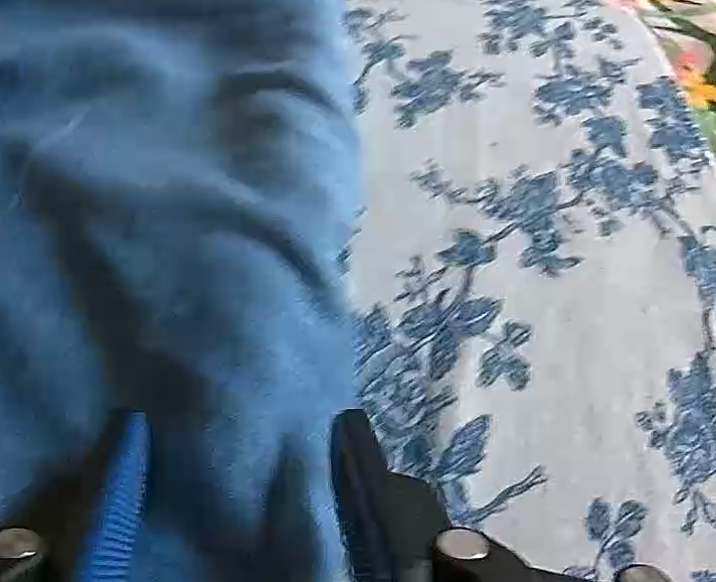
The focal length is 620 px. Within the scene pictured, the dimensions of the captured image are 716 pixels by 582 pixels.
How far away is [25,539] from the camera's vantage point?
71mm

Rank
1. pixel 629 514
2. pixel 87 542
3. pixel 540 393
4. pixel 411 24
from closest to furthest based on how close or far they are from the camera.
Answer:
pixel 87 542 < pixel 629 514 < pixel 540 393 < pixel 411 24

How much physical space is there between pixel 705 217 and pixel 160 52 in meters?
0.275

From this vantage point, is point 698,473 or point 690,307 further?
point 690,307

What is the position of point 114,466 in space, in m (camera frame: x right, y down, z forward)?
(-0.039, 0.029, 0.094)

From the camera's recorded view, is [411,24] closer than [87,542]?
No

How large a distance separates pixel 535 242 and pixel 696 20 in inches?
30.96

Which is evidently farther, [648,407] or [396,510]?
[648,407]

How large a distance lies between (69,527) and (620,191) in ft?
0.866

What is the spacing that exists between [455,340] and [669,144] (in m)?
0.169

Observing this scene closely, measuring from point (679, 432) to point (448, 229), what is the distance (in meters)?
0.125

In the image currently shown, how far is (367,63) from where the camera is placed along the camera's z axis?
329 millimetres

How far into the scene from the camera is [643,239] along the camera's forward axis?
0.834 ft

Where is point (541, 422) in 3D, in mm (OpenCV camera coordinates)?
(66, 46, 211)

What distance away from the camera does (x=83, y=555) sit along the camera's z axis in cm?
7.3

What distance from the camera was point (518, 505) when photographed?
194 millimetres

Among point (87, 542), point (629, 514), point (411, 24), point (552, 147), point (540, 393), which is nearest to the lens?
point (87, 542)

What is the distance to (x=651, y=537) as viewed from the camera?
183 mm

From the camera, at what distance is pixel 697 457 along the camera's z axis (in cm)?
19.9

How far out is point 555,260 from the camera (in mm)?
249

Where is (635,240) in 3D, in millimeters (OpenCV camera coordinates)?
(122, -21, 254)

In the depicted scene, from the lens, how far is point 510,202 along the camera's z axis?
0.267 meters

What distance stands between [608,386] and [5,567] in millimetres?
204
